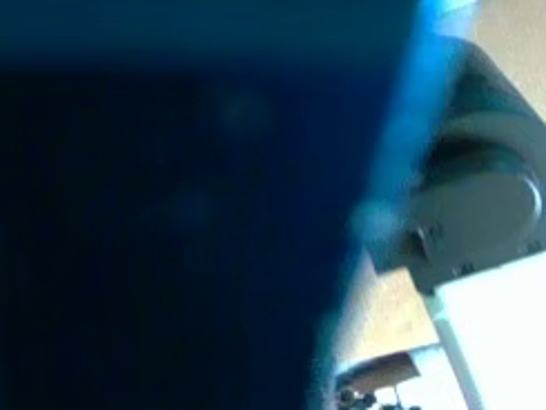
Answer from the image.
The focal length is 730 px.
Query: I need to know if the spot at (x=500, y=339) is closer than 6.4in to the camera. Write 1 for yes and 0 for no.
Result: 0
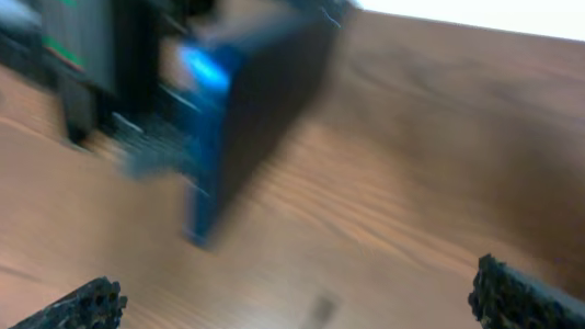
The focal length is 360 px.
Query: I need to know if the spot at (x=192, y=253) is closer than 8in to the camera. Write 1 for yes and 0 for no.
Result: 0
